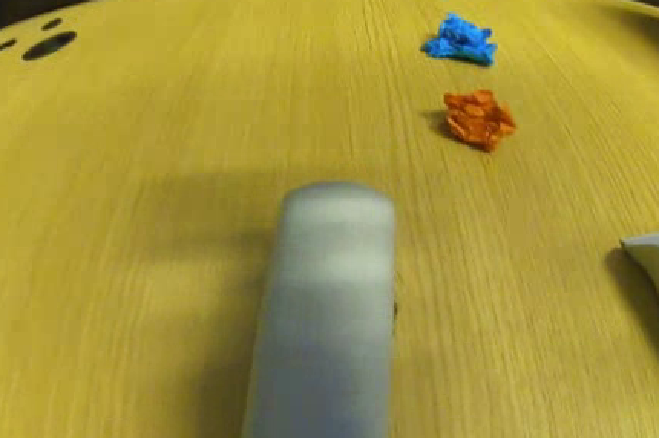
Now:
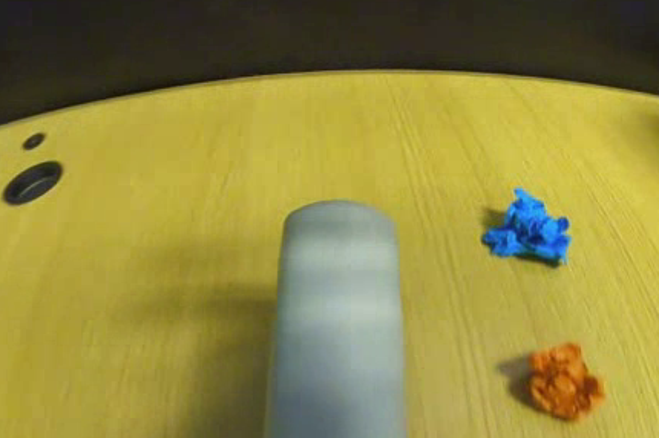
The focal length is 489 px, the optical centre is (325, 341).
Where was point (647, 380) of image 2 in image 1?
[564, 151]
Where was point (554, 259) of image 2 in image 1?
[482, 59]
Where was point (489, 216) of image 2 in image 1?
[427, 47]
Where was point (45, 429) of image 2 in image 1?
[38, 189]
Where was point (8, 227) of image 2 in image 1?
[27, 81]
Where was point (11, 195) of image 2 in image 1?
[31, 63]
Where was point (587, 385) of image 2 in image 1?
[495, 132]
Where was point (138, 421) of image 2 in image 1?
[115, 171]
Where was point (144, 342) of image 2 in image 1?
[130, 125]
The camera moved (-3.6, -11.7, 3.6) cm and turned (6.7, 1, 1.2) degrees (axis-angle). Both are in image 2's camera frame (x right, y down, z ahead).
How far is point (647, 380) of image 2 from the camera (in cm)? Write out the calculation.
Match in image 1: (564, 151)
Lens distortion: too large to triangulate
Estimated depth: about 20.9 cm
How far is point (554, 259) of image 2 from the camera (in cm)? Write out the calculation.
Match in image 1: (482, 59)
Lens distortion: too large to triangulate
Estimated depth: about 24.7 cm
